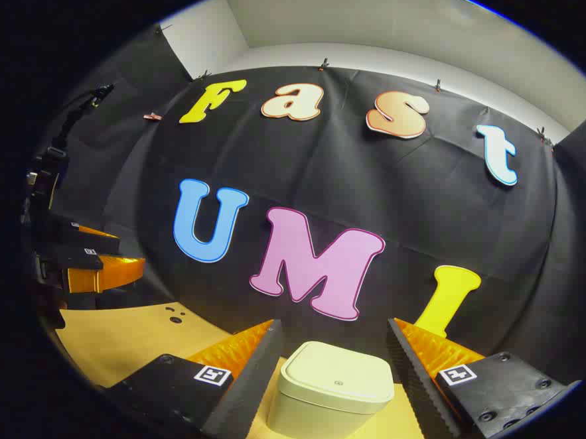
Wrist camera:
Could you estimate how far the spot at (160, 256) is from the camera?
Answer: 79.0 centimeters.
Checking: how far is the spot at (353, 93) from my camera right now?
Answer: 63.8 centimeters.
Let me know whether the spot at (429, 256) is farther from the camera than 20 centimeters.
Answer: Yes.
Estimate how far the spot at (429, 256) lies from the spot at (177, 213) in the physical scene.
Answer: 85.2 centimeters.
